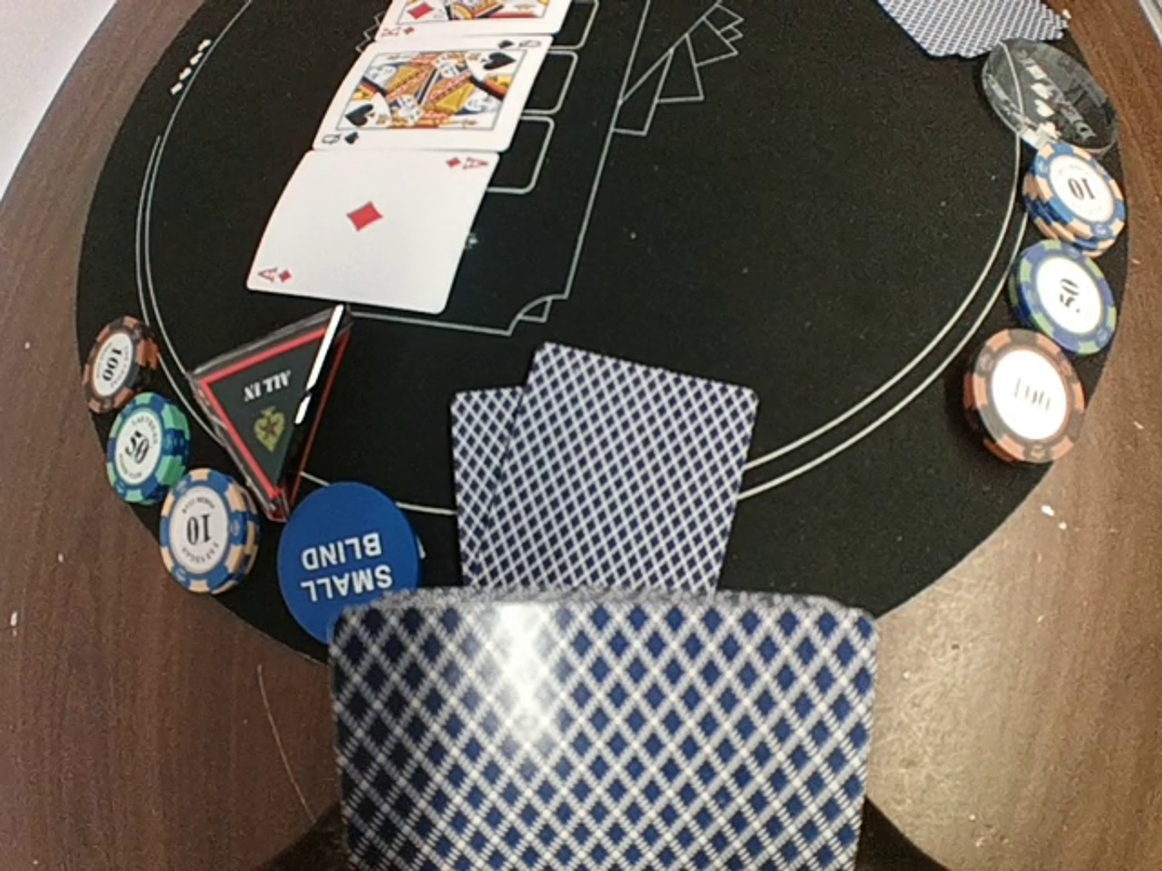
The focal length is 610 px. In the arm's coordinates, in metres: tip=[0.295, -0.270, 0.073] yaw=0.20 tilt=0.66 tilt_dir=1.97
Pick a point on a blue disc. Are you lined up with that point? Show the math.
Blue disc: at (349, 552)
Going straight down, the gripper lands at: (639, 703)
Gap right in the image ~ -0.083 m
Gap up in the image ~ 0.039 m
Image right, in the arm's axes = (cos(yaw), sin(yaw)) = (cos(0.20), sin(0.20)) = (0.980, 0.199)
Image up, in the arm's axes = (-sin(yaw), cos(yaw)) = (-0.199, 0.980)
Move = gap right * image right + gap up * image up = -0.083 * (0.980, 0.199) + 0.039 * (-0.199, 0.980) = (-0.089, 0.022) m
New position = tip + move = (0.295, -0.270) + (-0.089, 0.022) = (0.206, -0.248) m
Length of the move = sqrt((-0.089)**2 + 0.022**2) = 0.092 m
Lined up (within 0.02 m)? 0.092 >= 0.02, so no
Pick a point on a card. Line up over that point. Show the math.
Card: at (369, 227)
Going straight down, the gripper lands at: (639, 703)
Gap right in the image ~ -0.089 m
Gap up in the image ~ 0.149 m
Image right, in the arm's axes = (cos(yaw), sin(yaw)) = (cos(0.20), sin(0.20)) = (0.980, 0.199)
Image up, in the arm's axes = (-sin(yaw), cos(yaw)) = (-0.199, 0.980)
Move = gap right * image right + gap up * image up = -0.089 * (0.980, 0.199) + 0.149 * (-0.199, 0.980) = (-0.117, 0.128) m
New position = tip + move = (0.295, -0.270) + (-0.117, 0.128) = (0.178, -0.142) m
Length of the move = sqrt((-0.117)**2 + 0.128**2) = 0.173 m
Lined up to begin with (within 0.02 m)? 0.173 >= 0.02, so no
